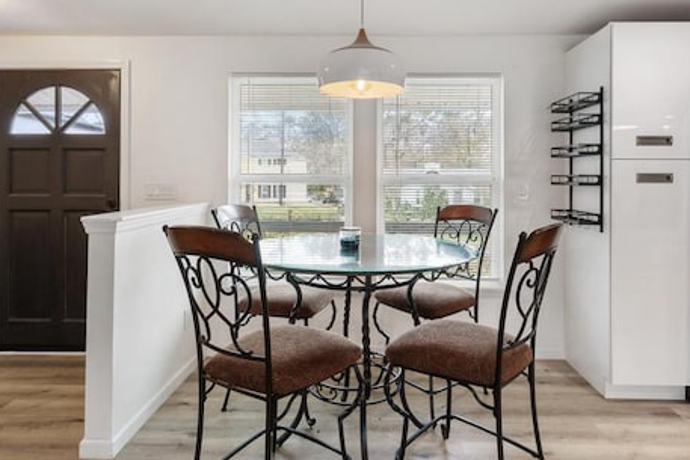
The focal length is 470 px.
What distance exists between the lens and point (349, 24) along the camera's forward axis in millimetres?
3018

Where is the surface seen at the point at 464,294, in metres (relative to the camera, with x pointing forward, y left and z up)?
(2.45, -0.62, -0.33)

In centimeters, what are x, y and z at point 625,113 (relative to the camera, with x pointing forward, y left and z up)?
(252, -156, 65)

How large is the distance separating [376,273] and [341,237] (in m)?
0.53

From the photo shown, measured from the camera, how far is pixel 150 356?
2.55 metres

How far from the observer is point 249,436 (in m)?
2.33

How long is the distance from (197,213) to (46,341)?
147 cm

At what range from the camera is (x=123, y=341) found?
2.25 metres

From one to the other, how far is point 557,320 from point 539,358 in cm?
29

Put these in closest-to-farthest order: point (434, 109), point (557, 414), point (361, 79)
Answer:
1. point (361, 79)
2. point (557, 414)
3. point (434, 109)

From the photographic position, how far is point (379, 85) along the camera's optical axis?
2.27 metres

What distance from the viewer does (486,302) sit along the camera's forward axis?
3279 mm

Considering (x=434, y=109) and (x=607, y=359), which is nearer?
(x=607, y=359)

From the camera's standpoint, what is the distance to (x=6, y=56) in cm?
338

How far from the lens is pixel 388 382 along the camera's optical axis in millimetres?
1980

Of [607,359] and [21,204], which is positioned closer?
[607,359]

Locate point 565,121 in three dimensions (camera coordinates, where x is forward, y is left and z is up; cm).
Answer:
(302, -146, 72)

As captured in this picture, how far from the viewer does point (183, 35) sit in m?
3.29

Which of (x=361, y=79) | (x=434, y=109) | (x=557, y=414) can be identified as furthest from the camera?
(x=434, y=109)

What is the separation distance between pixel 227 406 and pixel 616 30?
2.97 meters

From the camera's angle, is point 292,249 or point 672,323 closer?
point 292,249

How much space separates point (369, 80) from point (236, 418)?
5.98 feet

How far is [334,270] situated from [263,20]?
2.00 m
